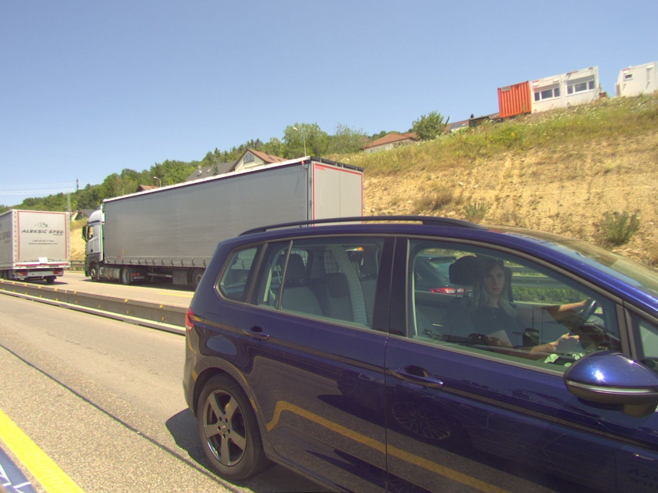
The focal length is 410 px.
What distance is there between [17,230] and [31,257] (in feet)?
4.05

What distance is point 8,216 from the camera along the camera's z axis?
1782cm

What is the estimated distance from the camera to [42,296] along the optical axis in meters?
12.2

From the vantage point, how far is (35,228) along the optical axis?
1765 centimetres

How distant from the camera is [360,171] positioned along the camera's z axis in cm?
1192

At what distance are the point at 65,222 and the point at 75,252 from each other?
1.45m

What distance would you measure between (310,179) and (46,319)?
280 inches

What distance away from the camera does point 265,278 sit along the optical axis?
3806 millimetres

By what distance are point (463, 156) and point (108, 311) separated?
21578 mm

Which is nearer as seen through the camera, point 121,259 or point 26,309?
point 26,309

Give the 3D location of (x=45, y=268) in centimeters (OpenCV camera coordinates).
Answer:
(-1391, 105, 1973)

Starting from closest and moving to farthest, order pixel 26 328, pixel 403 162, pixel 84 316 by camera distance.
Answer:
1. pixel 26 328
2. pixel 84 316
3. pixel 403 162

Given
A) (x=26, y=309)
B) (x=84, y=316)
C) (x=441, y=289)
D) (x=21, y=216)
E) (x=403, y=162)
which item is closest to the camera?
(x=441, y=289)

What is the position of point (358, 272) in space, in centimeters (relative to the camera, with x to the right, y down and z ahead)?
(24, 20, 325)

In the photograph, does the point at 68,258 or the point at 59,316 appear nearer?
the point at 59,316

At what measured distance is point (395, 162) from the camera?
90.4 ft

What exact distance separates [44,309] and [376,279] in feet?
36.9

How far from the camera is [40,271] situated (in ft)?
65.8

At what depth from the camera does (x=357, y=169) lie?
1176cm

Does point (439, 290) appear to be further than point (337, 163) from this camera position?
No

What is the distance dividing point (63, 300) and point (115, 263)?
7881 mm

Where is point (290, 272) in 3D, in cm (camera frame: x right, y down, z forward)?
(-39, 26, 424)

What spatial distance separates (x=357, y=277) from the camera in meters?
3.25
